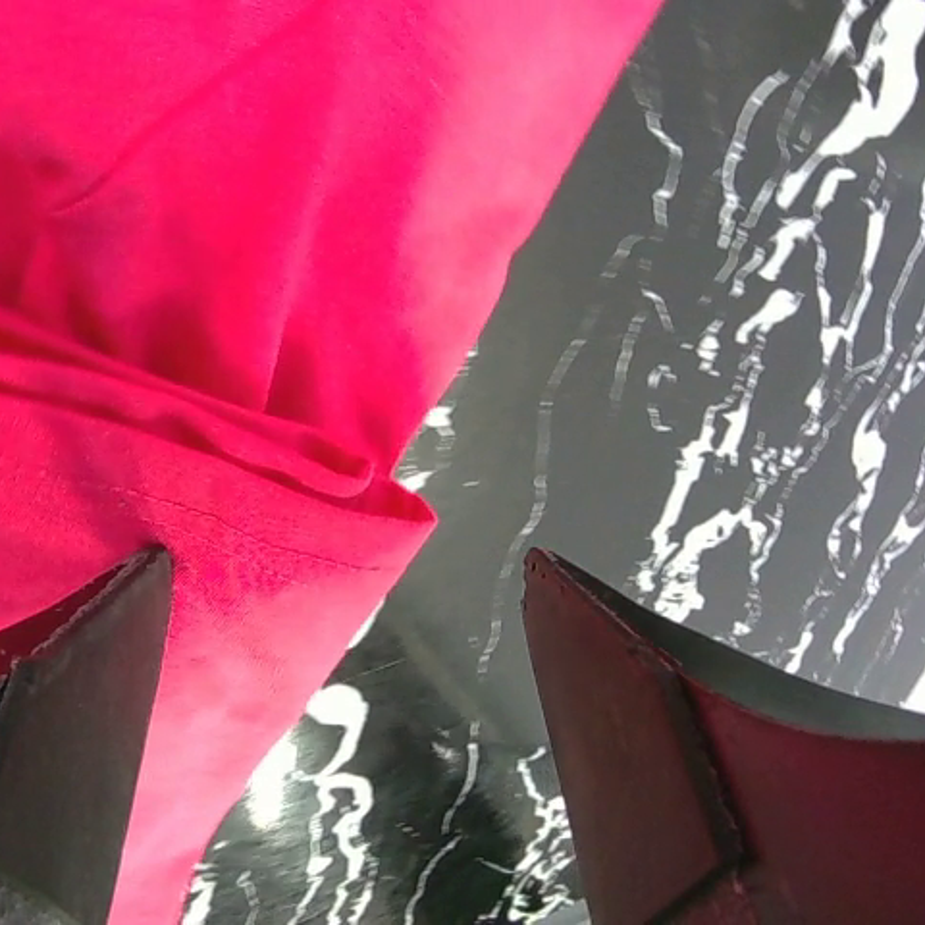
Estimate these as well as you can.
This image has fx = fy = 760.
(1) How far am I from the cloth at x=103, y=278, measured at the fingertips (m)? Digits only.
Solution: 0.069
